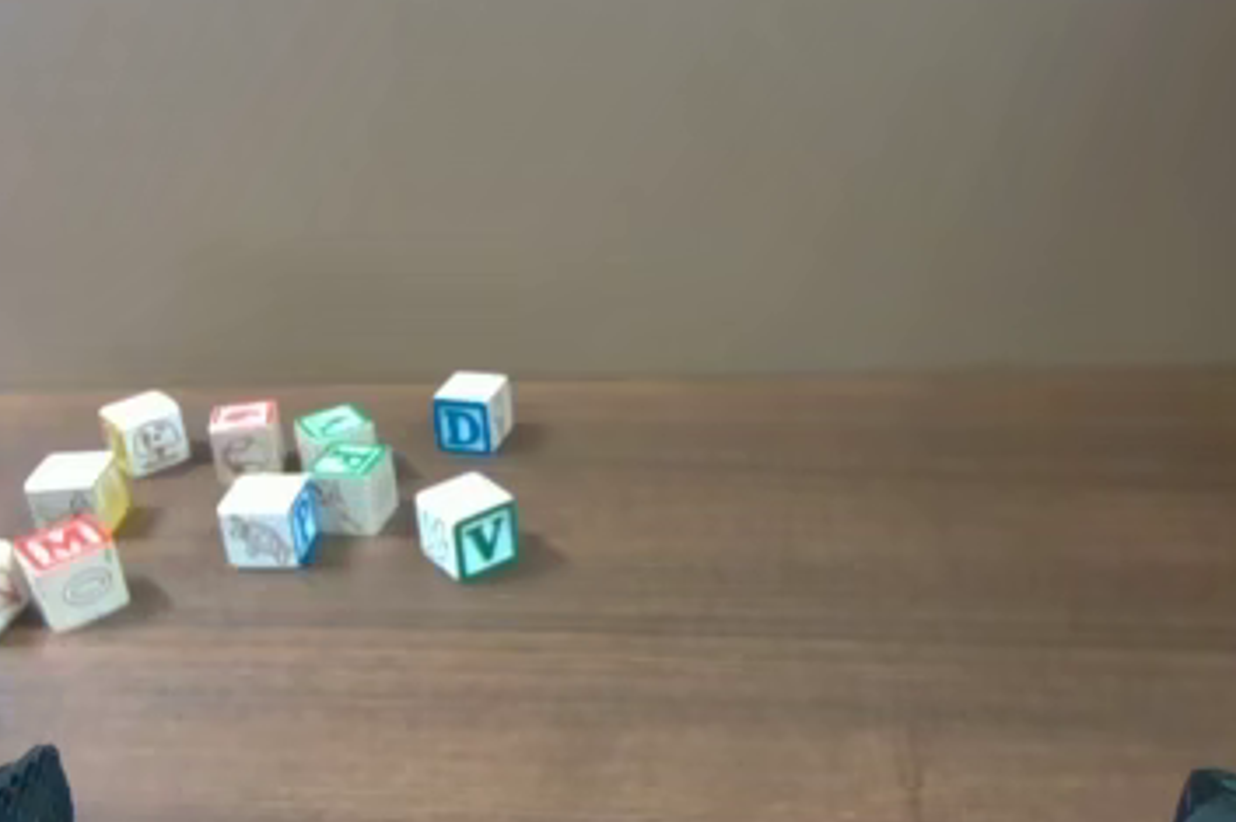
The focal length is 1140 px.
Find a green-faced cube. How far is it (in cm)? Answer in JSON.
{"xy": [470, 519], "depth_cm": 45.3}
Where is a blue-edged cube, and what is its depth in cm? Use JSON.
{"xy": [477, 393], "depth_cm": 54.8}
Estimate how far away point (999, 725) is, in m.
0.367
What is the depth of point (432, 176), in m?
0.592
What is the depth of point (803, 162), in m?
0.578
